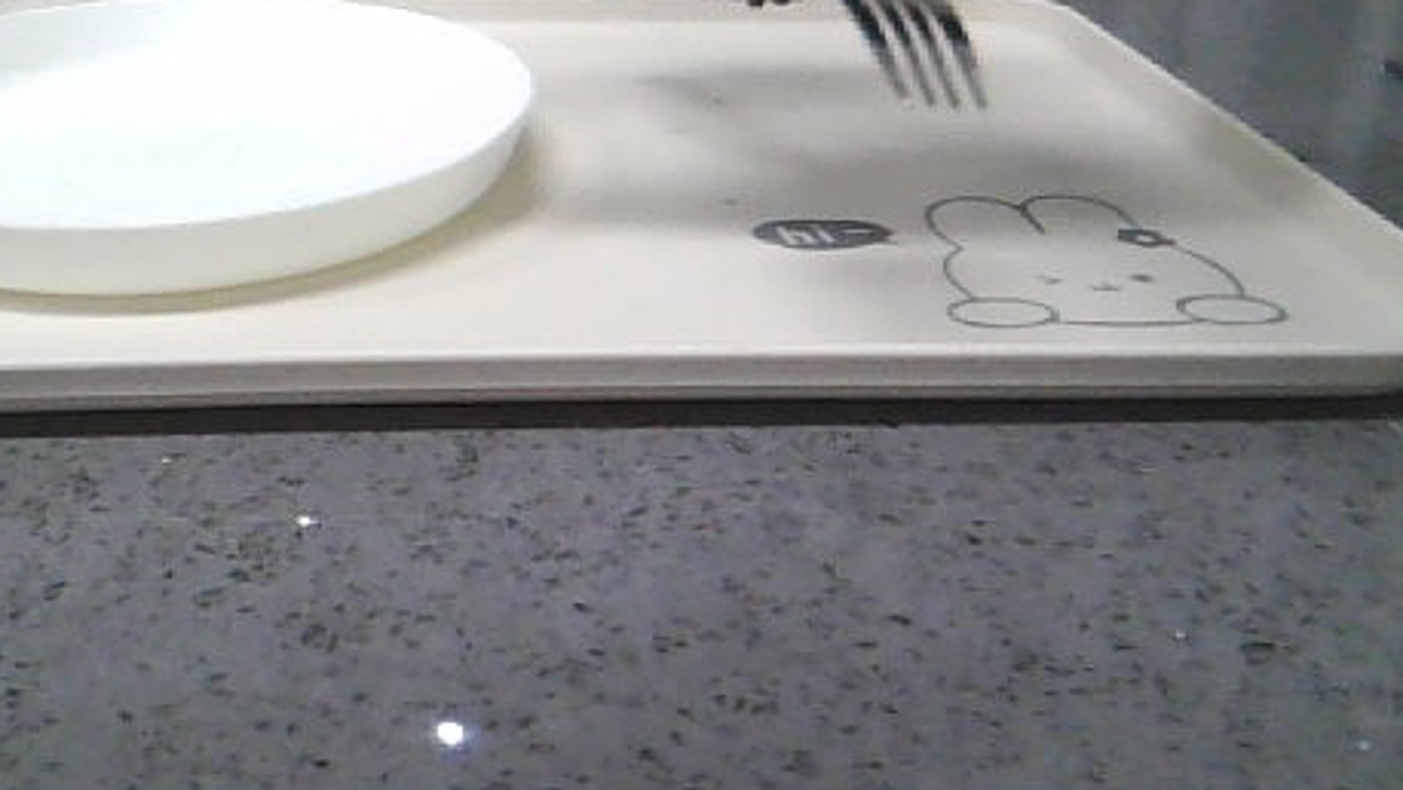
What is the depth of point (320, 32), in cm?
45.9
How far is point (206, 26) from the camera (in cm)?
46.1
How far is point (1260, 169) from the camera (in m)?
0.362
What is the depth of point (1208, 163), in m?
0.380
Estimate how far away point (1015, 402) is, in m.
0.277
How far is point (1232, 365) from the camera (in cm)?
26.8
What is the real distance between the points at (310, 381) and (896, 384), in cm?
10.3
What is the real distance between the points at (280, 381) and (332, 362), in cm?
1.0
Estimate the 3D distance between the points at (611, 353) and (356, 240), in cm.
7.7
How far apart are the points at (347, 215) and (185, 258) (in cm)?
3.4
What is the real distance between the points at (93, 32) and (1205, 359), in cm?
32.2
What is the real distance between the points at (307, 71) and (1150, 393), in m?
0.269
